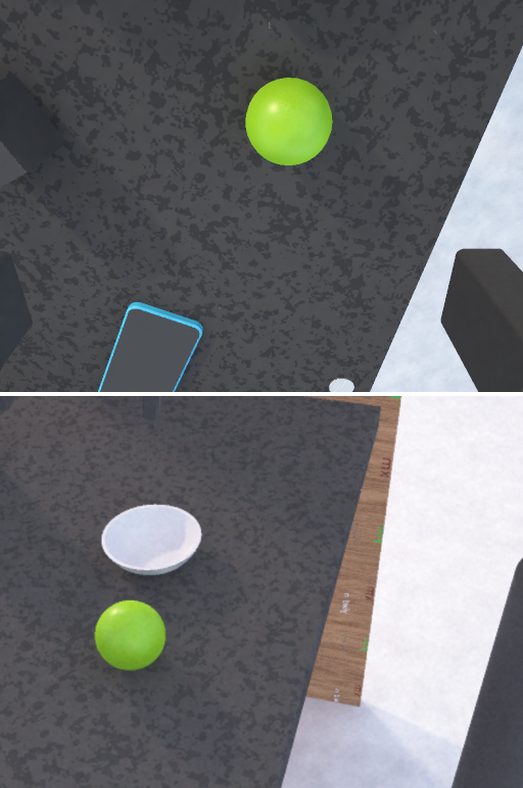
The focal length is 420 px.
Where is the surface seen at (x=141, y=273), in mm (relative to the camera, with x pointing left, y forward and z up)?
(107, 372, -69)

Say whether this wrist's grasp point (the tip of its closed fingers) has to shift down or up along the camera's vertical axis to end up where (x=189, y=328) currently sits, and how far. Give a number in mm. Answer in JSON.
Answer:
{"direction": "down", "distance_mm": 103}

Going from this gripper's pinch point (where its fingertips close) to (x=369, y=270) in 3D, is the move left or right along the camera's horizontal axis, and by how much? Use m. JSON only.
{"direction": "right", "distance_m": 0.099}

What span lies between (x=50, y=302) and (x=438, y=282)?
1.27 m

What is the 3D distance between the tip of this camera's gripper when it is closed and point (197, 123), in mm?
235

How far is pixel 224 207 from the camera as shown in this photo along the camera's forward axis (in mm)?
339

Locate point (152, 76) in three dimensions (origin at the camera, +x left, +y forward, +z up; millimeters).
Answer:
(76, 294, 84)

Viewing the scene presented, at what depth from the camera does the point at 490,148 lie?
1.17 metres

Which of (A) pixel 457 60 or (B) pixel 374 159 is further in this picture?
(B) pixel 374 159

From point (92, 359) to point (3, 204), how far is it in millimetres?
182

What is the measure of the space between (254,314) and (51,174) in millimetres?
212

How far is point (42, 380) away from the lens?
17.35 inches

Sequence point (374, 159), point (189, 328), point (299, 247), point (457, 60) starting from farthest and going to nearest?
point (189, 328) > point (299, 247) > point (374, 159) > point (457, 60)

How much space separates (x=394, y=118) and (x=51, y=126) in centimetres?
25.1

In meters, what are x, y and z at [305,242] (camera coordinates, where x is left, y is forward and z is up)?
(-0.036, 0.352, -0.039)

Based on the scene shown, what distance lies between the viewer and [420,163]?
1.037 ft

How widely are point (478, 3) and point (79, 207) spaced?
32.6 cm

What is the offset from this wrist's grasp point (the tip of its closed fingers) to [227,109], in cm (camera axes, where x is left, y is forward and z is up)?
(1.9, 21.4, 8.3)

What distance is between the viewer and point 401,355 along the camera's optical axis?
1.53m

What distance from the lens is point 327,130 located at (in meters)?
0.26

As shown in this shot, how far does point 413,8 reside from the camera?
0.27m

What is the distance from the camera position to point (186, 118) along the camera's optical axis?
30.7 cm

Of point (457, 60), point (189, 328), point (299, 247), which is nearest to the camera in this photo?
point (457, 60)

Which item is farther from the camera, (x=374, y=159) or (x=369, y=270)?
(x=369, y=270)

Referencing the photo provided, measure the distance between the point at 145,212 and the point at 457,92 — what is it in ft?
0.83

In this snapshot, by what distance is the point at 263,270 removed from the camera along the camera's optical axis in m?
0.37
